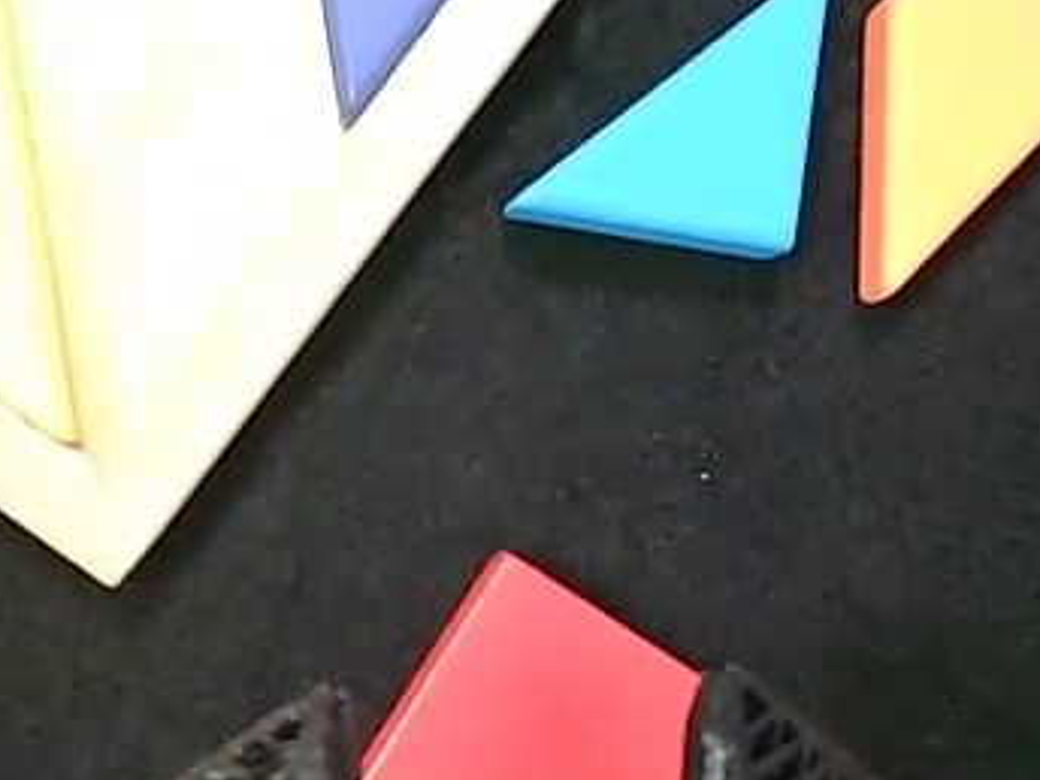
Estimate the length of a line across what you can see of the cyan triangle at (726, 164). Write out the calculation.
Physical span ≈ 2.4 cm
Endpoints: (662, 82), (791, 247)
Apparent span = sqrt((791 - 662)^2 + (247 - 82)^2) = 209 px
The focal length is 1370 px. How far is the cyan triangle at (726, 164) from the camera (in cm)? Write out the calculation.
Distance from the camera = focal length * physical span / apparent span = 1370 * 2.4 / 209 = 15.7 cm
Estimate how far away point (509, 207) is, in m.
0.161
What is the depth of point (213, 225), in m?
0.161
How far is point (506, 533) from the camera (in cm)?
16.9
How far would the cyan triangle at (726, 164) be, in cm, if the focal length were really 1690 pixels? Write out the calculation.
Distance from the camera = focal length * physical span / apparent span = 1690 * 2.4 / 209 = 19.4 cm
